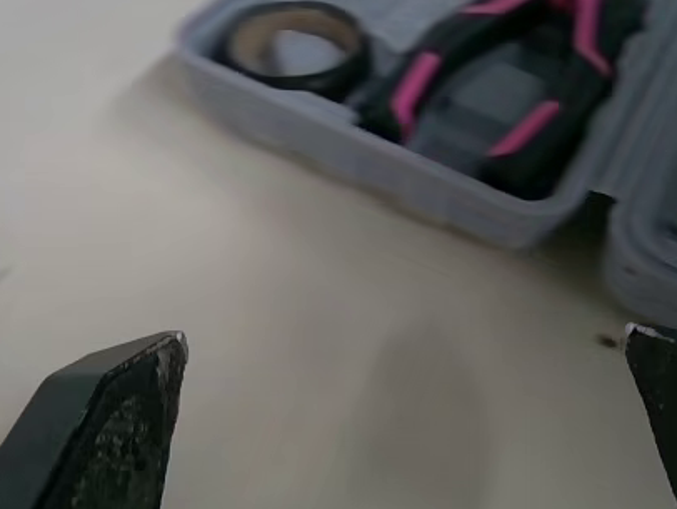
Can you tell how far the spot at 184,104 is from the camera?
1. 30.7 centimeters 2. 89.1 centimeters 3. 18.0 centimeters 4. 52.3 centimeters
3
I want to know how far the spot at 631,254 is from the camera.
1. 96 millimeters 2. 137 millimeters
2
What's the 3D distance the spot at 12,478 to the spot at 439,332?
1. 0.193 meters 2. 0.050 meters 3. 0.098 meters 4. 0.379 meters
3
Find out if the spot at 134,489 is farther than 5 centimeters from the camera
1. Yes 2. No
1
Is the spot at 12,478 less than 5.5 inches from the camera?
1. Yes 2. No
1
